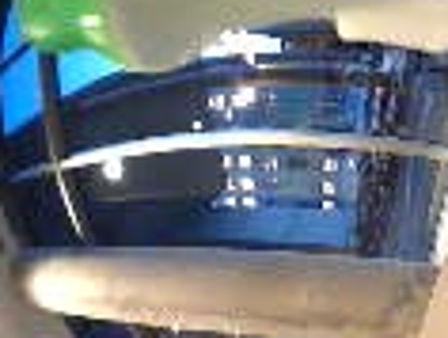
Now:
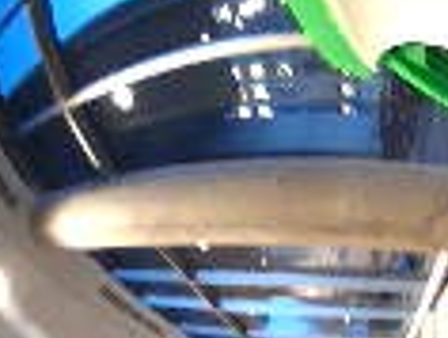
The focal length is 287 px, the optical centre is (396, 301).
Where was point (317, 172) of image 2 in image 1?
[284, 266]
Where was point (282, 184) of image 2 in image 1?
[251, 275]
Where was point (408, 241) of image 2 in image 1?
[367, 332]
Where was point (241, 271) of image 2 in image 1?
out of view
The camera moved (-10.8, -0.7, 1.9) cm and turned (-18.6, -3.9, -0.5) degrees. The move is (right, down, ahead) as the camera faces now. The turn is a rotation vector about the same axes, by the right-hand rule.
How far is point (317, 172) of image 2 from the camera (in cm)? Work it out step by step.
Match in image 1: (284, 266)
Lens distortion: too large to triangulate
Depth ≈ 156.9 cm
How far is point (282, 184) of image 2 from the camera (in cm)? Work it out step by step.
Match in image 1: (251, 275)
Lens distortion: too large to triangulate
Depth ≈ 153.9 cm
